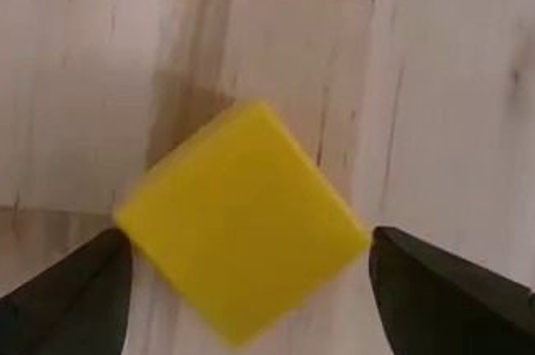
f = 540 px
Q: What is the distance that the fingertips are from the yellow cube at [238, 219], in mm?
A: 26 millimeters.
